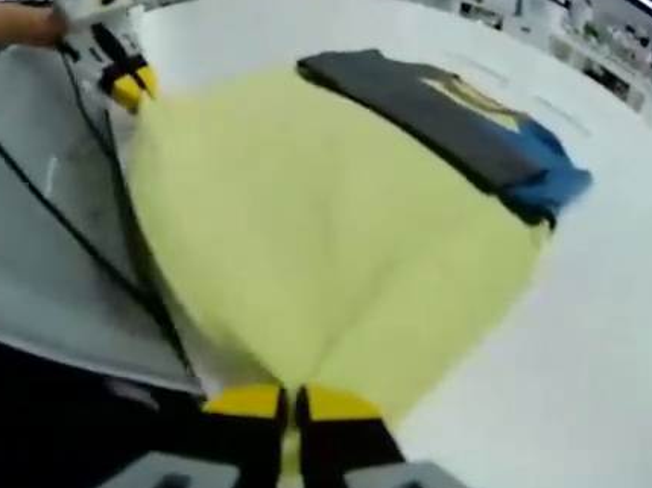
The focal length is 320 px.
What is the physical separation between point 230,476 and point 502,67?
686mm

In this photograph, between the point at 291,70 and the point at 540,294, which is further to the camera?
the point at 291,70

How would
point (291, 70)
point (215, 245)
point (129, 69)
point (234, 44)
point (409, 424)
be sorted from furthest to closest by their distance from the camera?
point (234, 44), point (291, 70), point (129, 69), point (215, 245), point (409, 424)

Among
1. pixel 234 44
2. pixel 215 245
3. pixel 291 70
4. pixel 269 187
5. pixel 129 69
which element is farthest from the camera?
pixel 234 44

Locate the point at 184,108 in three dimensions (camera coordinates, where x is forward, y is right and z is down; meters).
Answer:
(0.262, -0.131, -0.128)

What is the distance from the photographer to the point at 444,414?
0.421ft

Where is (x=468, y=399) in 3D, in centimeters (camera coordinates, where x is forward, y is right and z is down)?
(13.3, 7.2, 7.5)

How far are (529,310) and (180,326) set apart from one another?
20.1cm

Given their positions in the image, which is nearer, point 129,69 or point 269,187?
point 269,187

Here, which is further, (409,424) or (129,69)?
(129,69)

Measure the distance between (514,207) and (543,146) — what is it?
15.2cm

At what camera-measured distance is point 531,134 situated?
295 millimetres

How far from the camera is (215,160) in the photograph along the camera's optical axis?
7.99 inches

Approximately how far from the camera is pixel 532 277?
0.561ft

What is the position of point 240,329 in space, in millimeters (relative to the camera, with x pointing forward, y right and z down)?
(128, -35, 36)

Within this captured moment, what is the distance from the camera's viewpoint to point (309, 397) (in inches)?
3.88

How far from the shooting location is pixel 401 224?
179 mm

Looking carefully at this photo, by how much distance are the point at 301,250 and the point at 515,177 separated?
0.18 m

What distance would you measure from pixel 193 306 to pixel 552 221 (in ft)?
0.81

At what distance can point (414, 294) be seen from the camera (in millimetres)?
148

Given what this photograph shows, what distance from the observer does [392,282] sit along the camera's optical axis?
0.499ft

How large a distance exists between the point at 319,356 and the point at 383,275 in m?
0.05

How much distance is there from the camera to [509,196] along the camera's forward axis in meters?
0.21
